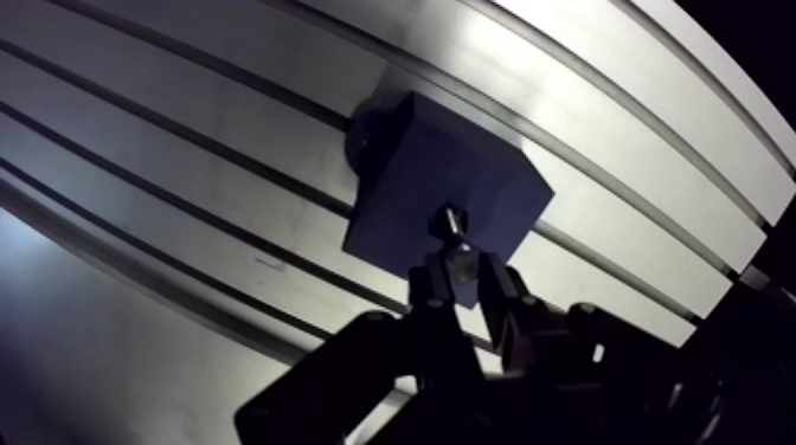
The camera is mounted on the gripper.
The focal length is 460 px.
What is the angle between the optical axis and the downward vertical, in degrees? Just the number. 26
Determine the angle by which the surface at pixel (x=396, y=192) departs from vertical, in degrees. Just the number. 88
